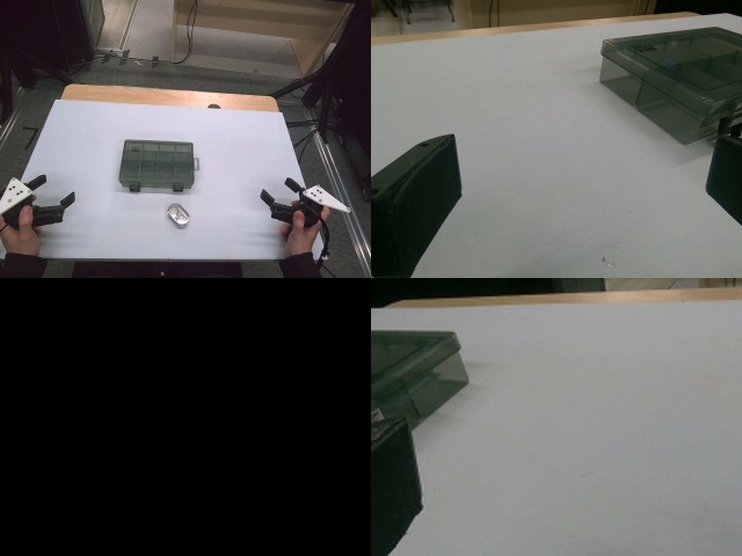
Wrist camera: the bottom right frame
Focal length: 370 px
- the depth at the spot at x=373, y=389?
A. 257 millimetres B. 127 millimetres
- A
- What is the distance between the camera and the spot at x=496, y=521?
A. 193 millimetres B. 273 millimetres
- A
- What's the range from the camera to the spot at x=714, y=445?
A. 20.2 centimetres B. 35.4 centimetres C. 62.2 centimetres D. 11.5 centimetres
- A
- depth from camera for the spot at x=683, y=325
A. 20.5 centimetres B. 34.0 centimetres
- B
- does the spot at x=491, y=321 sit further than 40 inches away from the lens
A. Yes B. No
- B
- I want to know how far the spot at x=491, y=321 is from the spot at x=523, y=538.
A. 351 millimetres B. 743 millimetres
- A
